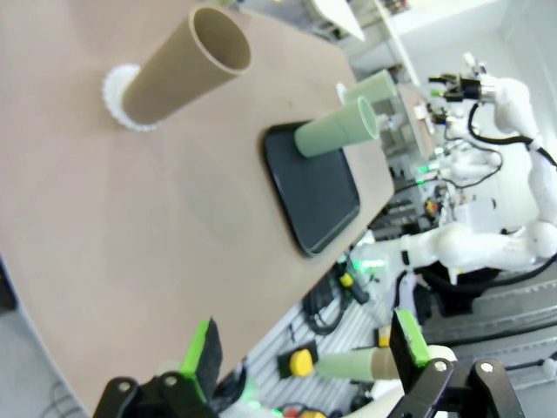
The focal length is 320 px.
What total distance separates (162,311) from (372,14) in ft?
13.371

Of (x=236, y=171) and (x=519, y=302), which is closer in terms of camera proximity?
(x=236, y=171)

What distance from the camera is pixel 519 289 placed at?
281.6 centimetres

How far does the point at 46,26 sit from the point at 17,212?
0.249 metres

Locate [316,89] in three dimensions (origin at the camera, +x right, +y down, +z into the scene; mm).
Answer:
(119, -342, 804)

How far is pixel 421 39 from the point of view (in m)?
3.090

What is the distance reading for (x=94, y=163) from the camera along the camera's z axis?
331 mm

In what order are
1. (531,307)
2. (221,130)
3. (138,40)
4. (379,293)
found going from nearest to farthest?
(138,40) → (221,130) → (379,293) → (531,307)

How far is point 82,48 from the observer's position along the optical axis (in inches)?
13.04

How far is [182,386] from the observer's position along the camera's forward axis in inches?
3.60

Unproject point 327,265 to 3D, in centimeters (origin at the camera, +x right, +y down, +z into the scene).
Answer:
(11.9, 10.6, 66.8)

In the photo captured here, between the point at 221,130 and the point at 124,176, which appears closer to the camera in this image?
the point at 124,176

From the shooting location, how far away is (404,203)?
280.6cm

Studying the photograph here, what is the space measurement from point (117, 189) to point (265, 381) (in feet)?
1.766

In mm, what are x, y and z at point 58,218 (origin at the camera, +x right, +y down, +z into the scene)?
(-223, 2, 279)

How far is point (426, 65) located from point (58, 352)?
4.401m

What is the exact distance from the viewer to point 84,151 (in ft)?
1.053

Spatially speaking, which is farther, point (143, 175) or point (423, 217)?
point (423, 217)

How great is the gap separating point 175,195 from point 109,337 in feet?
0.678

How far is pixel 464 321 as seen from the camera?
3015 millimetres

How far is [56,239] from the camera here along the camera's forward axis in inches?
10.66

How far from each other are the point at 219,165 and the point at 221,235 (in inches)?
4.70

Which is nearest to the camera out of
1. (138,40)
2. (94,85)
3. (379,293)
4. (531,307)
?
(94,85)
